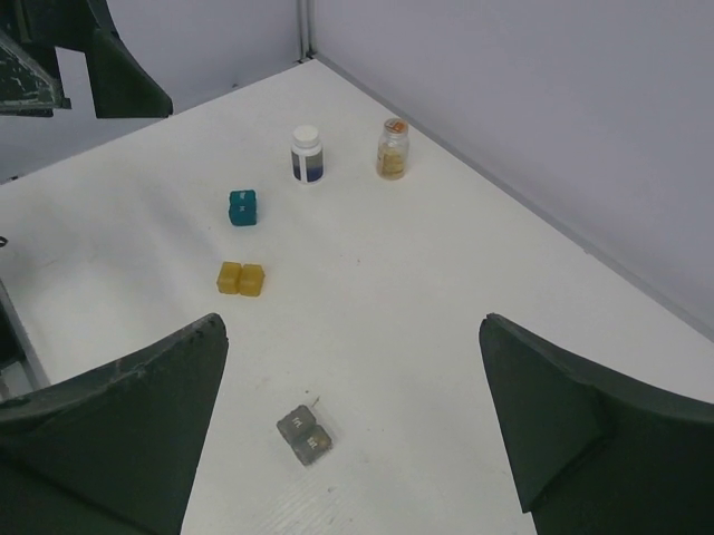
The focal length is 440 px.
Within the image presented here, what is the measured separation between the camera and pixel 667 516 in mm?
65

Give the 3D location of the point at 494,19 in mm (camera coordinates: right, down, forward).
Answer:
(198, -367, 627)

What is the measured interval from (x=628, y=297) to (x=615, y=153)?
208 millimetres

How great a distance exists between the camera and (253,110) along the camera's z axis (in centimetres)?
84.7

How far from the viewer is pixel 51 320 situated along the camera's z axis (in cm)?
56.7

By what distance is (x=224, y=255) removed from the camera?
0.639 meters

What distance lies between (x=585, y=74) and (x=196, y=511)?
0.706 m

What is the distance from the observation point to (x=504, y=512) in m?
0.460

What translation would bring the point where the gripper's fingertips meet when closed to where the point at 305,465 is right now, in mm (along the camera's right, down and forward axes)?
(-58, 198, 328)

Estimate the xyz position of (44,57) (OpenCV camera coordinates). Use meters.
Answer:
(-0.234, -0.159, 0.320)

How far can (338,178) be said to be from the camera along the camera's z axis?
74.3 cm

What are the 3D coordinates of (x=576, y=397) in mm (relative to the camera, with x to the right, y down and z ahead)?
(43, 25, 86)

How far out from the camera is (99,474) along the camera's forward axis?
76 millimetres

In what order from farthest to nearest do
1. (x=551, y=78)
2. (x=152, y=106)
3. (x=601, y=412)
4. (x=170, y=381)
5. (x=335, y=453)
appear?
(x=551, y=78)
(x=335, y=453)
(x=152, y=106)
(x=170, y=381)
(x=601, y=412)

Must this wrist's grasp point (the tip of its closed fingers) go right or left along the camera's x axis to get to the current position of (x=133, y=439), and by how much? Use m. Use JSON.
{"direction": "left", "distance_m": 0.044}

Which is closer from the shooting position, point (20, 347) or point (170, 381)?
point (170, 381)

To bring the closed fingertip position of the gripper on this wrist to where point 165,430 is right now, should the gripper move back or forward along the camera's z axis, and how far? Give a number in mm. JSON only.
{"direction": "back", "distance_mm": 48}

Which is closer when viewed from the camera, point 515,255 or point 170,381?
point 170,381

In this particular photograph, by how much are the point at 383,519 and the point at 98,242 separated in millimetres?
549

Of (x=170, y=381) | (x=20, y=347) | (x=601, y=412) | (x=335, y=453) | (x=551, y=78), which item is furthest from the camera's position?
(x=551, y=78)

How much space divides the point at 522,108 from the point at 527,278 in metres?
0.264

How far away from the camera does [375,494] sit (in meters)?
0.465

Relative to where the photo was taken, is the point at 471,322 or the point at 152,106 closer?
the point at 152,106

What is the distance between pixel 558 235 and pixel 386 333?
13.22 inches

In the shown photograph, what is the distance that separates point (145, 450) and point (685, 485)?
0.097 meters

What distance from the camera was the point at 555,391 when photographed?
0.095 meters

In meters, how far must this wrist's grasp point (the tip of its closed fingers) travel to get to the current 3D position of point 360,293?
0.463
